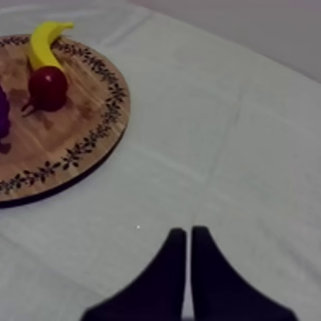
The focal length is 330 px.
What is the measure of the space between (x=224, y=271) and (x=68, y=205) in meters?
0.24

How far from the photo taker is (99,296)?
0.24m

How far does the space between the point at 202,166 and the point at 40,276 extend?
204 millimetres

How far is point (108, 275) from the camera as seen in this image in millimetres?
256

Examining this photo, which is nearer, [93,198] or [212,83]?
[93,198]

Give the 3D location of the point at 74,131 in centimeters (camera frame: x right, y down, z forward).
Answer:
(-9.4, -3.2, 35.3)

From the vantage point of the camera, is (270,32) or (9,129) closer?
(9,129)

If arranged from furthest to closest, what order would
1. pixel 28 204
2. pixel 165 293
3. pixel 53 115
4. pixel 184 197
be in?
1. pixel 53 115
2. pixel 184 197
3. pixel 28 204
4. pixel 165 293

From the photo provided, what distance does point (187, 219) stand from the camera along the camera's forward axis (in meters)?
0.31

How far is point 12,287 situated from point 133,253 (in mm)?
107

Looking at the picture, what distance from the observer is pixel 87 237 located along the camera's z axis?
27.6 cm

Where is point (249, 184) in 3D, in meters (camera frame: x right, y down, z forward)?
(0.096, 0.027, 0.352)

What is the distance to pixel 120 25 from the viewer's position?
1.813 ft

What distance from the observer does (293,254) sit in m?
0.30

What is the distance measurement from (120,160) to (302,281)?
0.22 meters

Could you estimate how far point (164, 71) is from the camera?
47.5 cm

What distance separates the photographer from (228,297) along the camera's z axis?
2.51 inches
